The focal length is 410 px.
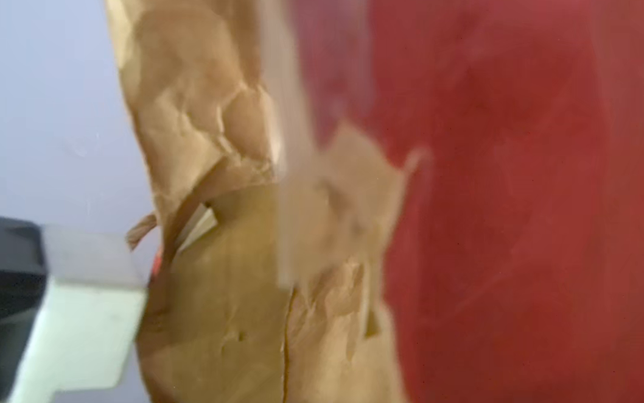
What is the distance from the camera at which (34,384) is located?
0.11 metres

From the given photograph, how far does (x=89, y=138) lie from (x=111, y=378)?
0.53m

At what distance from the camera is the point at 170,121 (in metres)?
0.12

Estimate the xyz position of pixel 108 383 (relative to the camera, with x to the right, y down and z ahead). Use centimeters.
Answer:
(-6.0, 4.9, 12.5)

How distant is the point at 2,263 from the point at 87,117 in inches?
20.89

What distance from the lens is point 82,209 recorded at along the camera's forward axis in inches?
22.36

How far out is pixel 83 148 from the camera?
0.57m

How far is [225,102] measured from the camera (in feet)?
0.41

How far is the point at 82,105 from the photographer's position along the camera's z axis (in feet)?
1.87

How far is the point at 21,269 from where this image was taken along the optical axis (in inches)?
4.22

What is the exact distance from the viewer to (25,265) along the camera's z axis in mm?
110

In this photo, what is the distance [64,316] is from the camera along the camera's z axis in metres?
0.11

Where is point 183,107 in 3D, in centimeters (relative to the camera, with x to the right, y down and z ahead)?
(-3.9, -2.5, 12.4)

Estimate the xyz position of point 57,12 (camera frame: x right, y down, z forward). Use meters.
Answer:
(-0.321, -0.216, 0.555)
